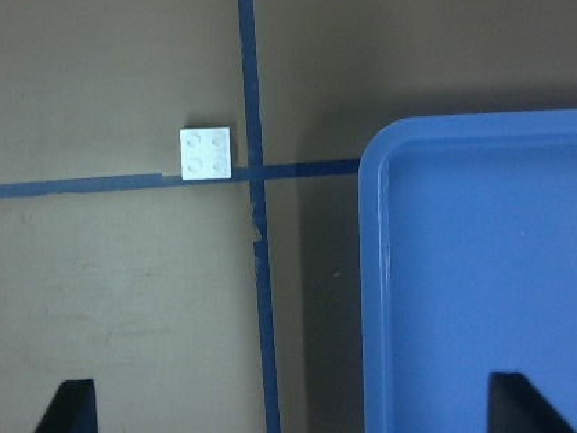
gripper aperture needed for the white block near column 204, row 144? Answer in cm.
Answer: Approx. 3.1 centimetres
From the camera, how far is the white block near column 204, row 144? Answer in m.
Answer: Approx. 0.413 metres
